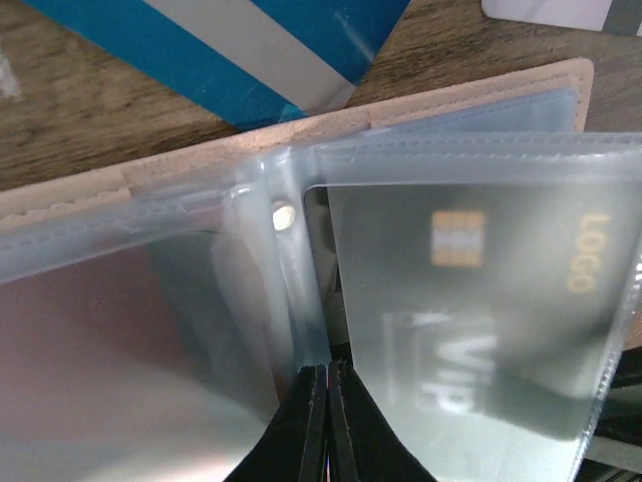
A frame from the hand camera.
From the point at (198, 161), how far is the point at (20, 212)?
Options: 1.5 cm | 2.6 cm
2.6 cm
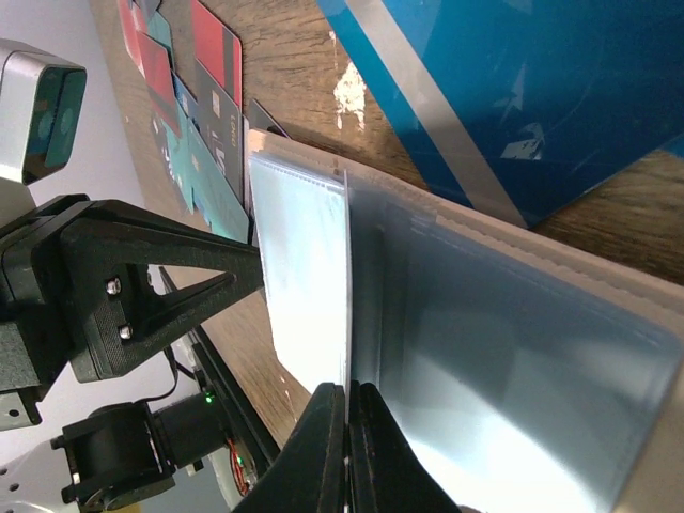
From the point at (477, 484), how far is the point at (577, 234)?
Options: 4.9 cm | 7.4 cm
7.4 cm
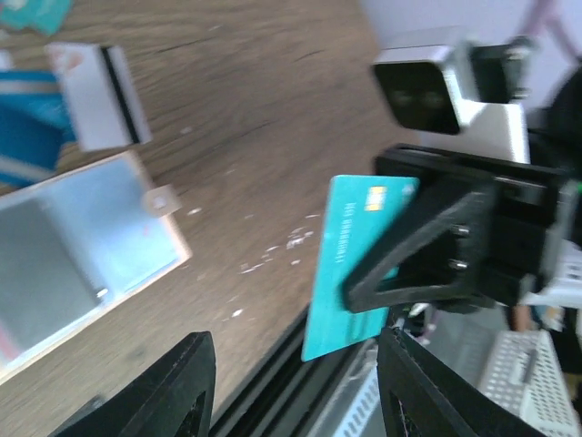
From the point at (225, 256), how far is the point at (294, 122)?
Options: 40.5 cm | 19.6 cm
19.6 cm
